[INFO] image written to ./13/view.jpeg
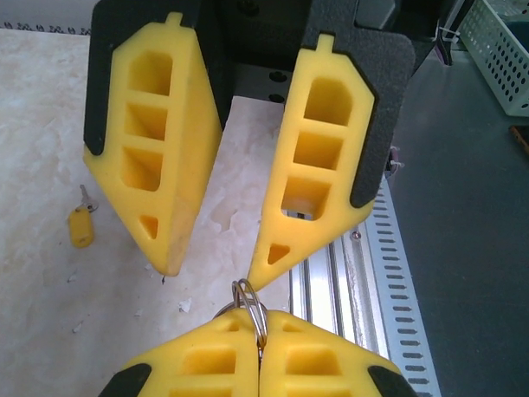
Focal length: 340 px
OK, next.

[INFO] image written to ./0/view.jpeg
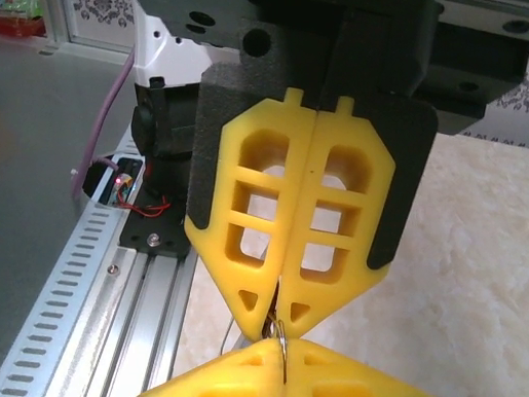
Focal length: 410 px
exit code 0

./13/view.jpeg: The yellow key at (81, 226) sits 0.358 meters from the camera.
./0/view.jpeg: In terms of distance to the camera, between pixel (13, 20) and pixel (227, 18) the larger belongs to pixel (13, 20).
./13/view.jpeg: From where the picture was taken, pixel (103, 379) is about 0.278 meters away.
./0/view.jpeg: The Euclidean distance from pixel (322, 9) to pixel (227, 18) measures 0.027 meters.
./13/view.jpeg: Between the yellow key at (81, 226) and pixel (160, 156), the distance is 0.322 meters.
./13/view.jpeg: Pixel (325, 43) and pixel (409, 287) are 0.332 meters apart.
